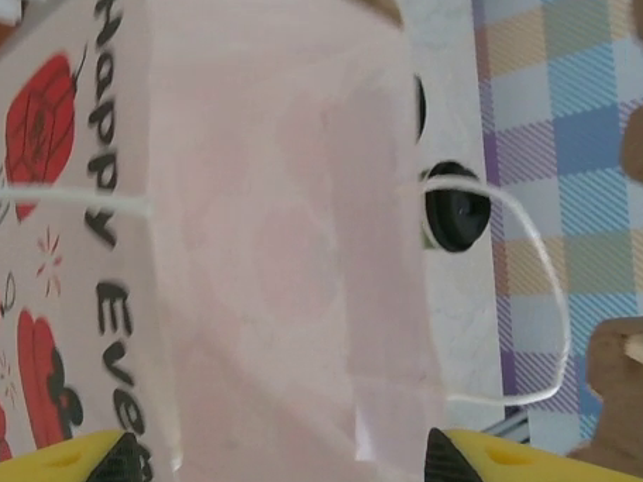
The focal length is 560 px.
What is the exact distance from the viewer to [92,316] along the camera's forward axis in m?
0.145

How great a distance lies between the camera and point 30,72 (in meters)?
0.177

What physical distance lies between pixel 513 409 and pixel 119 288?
0.846m

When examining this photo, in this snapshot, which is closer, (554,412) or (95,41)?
(95,41)

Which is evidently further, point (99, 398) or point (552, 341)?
point (552, 341)

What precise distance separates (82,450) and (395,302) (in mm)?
176

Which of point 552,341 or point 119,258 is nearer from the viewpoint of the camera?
point 119,258

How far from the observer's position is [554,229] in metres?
0.856

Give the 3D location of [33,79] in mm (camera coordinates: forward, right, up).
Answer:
(175, -95, 53)

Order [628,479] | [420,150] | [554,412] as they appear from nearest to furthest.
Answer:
[628,479], [420,150], [554,412]

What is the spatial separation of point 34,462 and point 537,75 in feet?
3.030

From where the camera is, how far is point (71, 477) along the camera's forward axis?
69 mm

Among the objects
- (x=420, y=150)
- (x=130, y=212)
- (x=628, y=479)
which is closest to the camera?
(x=628, y=479)

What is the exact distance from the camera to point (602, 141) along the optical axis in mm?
812

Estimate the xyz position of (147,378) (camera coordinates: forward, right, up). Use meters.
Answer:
(0.127, -0.041, -0.032)

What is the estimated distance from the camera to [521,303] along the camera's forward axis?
0.887 meters

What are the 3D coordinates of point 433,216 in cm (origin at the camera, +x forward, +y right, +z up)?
(51.4, 10.1, 2.2)

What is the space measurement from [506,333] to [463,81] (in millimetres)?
398

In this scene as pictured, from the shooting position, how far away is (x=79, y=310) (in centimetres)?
15.1

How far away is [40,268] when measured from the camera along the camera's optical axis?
0.171 metres

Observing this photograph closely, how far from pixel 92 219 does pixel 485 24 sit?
91.4 centimetres

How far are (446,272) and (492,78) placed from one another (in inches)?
14.64

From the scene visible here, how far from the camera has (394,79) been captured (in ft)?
0.717
